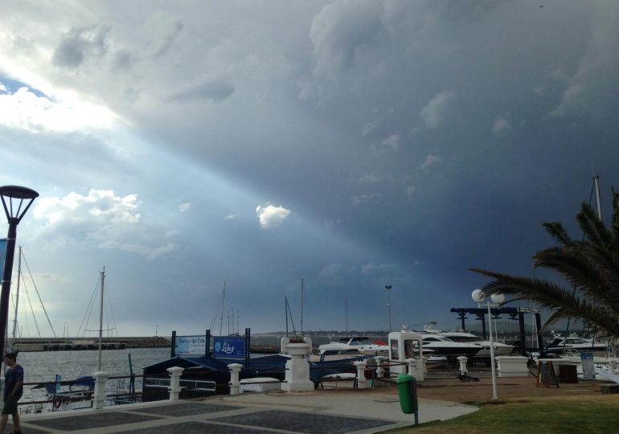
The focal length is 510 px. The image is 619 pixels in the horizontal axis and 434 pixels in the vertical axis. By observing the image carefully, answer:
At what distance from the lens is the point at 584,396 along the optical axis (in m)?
17.7

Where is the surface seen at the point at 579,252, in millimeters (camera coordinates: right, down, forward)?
(6814, 904, 12789)

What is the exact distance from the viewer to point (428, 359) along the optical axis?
36594 mm

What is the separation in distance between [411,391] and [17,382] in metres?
9.10

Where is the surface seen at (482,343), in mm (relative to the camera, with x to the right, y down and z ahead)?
(14148, 10340, 41344)

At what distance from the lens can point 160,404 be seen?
17.5 meters

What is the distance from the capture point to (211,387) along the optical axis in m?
26.5

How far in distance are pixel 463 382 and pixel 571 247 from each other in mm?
14290

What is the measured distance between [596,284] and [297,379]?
40.6 feet

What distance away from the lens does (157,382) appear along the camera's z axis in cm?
2583

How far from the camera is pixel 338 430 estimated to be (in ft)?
38.2

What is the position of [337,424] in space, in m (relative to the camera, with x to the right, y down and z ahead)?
(0.68, 5.13, 12.49)

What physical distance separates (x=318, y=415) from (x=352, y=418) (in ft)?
3.90

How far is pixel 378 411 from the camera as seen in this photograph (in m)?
15.0

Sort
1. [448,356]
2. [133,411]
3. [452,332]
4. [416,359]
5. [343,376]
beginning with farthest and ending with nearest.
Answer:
[452,332], [448,356], [343,376], [416,359], [133,411]

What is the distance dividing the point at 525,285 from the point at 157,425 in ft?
32.9

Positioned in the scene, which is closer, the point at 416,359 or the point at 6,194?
the point at 6,194

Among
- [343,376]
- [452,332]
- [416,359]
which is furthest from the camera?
[452,332]

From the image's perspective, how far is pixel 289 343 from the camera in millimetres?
20781

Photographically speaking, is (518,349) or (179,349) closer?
(179,349)

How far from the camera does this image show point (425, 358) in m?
34.7

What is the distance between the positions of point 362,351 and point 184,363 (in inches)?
1172
